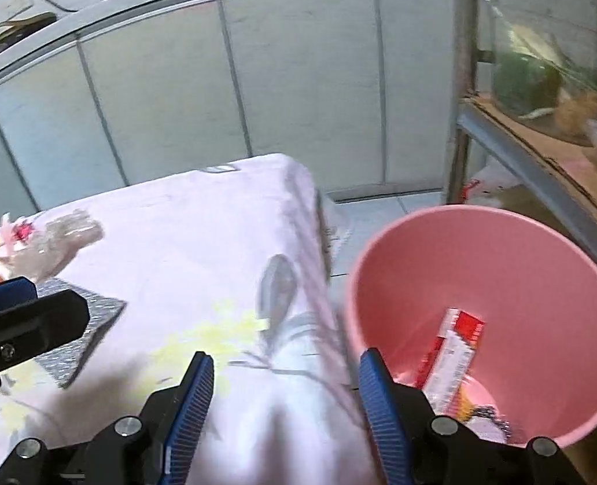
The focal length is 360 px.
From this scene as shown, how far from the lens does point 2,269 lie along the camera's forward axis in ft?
0.91

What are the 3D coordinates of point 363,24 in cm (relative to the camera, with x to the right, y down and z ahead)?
(17.2, -57.4, 80.0)

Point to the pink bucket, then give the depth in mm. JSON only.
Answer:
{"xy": [592, 290], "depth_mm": 219}

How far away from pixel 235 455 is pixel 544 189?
1.288ft

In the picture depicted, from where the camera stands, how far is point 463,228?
304mm

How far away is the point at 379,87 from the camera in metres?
0.92

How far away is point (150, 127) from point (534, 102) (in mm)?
921

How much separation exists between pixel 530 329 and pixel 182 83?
930mm

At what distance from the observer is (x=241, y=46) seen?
2.662 ft

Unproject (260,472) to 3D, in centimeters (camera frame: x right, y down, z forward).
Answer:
(-1.9, 12.0, 15.8)

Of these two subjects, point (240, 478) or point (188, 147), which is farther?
point (188, 147)

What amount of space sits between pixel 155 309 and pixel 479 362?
365 mm

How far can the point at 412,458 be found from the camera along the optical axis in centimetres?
6.7

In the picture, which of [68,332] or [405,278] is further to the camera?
[405,278]

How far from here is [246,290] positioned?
0.26 m

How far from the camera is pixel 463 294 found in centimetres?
34.2

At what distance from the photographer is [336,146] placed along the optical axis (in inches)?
40.47

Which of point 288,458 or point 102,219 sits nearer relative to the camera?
point 288,458
